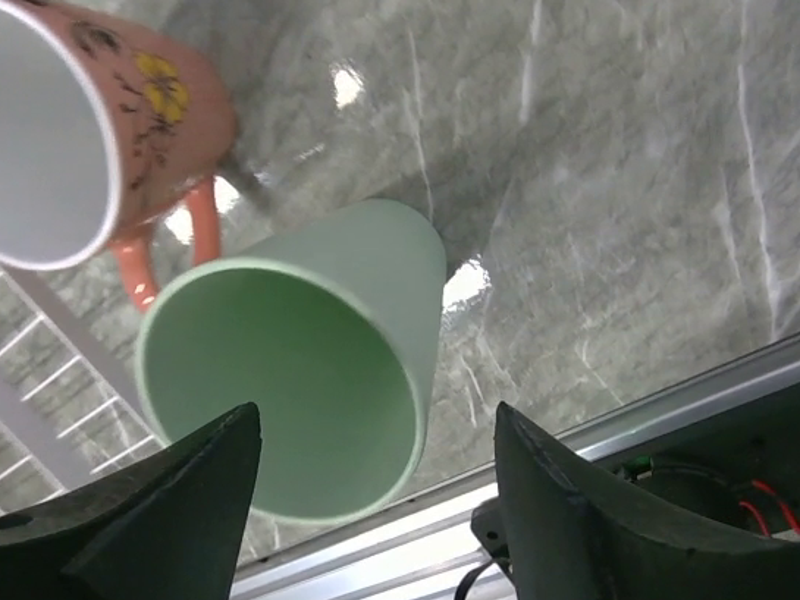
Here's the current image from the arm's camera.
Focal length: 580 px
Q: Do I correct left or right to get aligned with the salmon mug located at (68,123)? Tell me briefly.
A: Easy: left.
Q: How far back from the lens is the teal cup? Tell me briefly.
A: Around 9.8 inches.
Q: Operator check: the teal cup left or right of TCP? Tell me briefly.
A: Left, judging by the image.
